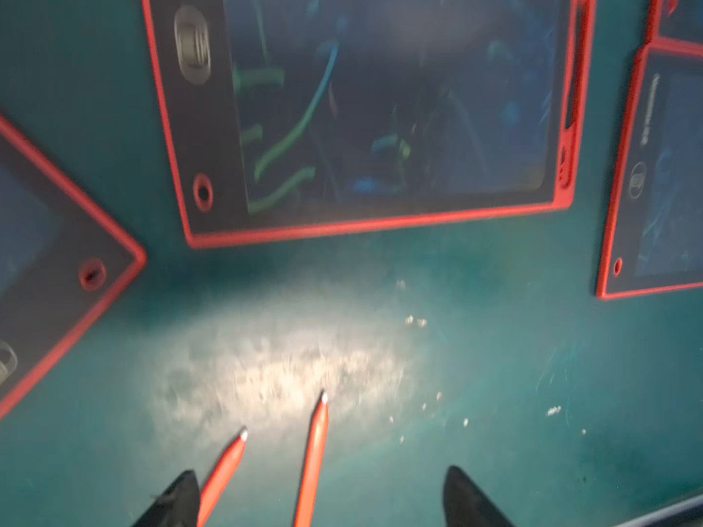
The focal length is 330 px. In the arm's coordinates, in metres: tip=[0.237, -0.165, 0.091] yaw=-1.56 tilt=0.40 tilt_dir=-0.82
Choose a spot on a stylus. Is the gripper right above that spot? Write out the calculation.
Stylus: at (319, 423)
Going straight down, the gripper lands at: (277, 358)
Gap right in the image ≈ 0.023 m
Gap up in the image ≈ -0.040 m
Image right, in the arm's axes = (cos(yaw), sin(yaw)) = (cos(-1.56), sin(-1.56)) = (0.011, -1.000)
Image up, in the arm's axes = (-sin(yaw), cos(yaw)) = (1.000, 0.011)
Move = gap right · image right + gap up · image up = 0.023 · (0.011, -1.000) + (-0.040) · (1.000, 0.011) = (-0.040, -0.023) m
New position = tip + move = (0.237, -0.165) + (-0.040, -0.023) = (0.197, -0.188) m
Length of the move = √((-0.040)² + (-0.023)²) = 0.046 m
Lined up (within 0.02 m)? 0.046 ≥ 0.02, so no
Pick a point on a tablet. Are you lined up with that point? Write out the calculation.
Tablet: at (367, 102)
Going straight down, the gripper lands at: (277, 358)
Gap right in the image ≈ 0.047 m
Gap up in the image ≈ 0.116 m
Image right, in the arm's axes = (cos(yaw), sin(yaw)) = (cos(-1.56), sin(-1.56)) = (0.011, -1.000)
Image up, in the arm's axes = (-sin(yaw), cos(yaw)) = (1.000, 0.011)
Move = gap right · image right + gap up · image up = 0.047 · (0.011, -1.000) + 0.116 · (1.000, 0.011) = (0.117, -0.046) m
New position = tip + move = (0.237, -0.165) + (0.117, -0.046) = (0.354, -0.211) m
Length of the move = √(0.117² + (-0.046)²) = 0.126 m
Lined up (within 0.02 m)? 0.126 ≥ 0.02, so no
